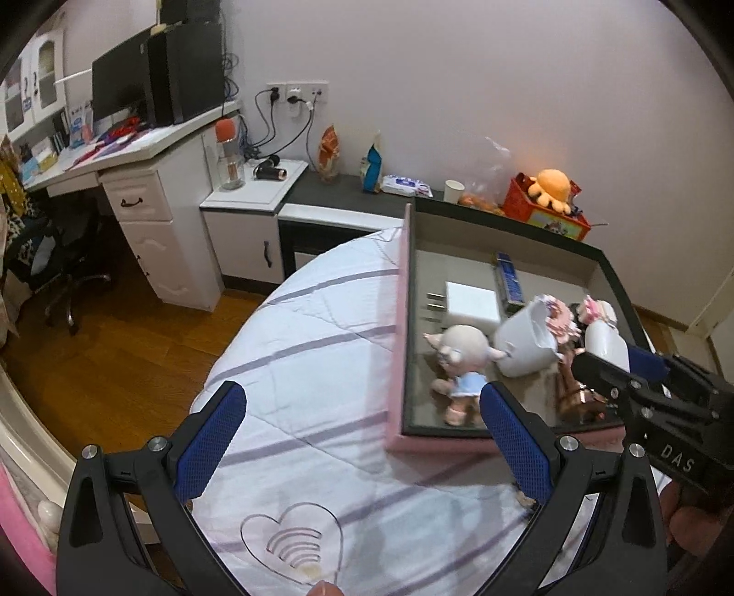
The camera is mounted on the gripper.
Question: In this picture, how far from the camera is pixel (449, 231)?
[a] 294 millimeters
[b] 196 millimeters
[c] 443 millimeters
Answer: [a] 294 millimeters

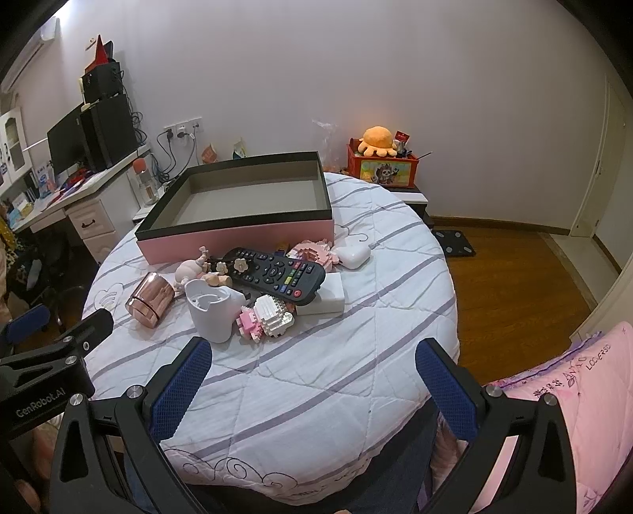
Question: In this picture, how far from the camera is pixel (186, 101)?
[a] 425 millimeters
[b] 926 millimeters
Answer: [b] 926 millimeters

